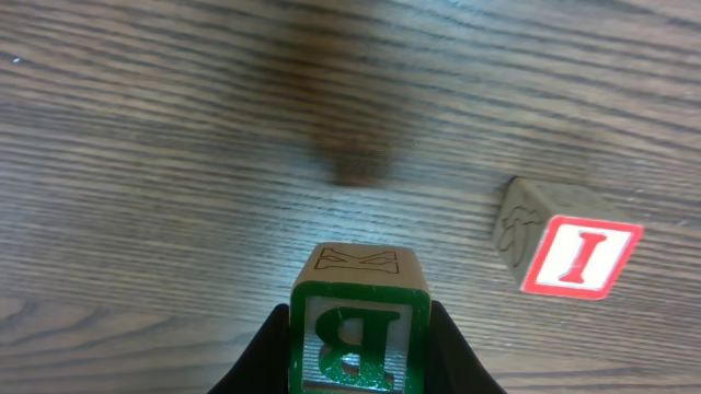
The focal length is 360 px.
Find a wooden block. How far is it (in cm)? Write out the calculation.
Location: (362, 301)
Edge pixels: (290, 318), (428, 320)
Apparent span = √((428 - 290)² + (320 - 318)²) = 138 px
Physical span ≈ 3.1 cm
Depth = focal length × physical span / apparent span = 360 × 3.1 / 138 = 8.1 cm
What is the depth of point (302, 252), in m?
0.147
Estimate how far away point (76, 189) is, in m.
0.135
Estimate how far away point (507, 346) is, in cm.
17.0
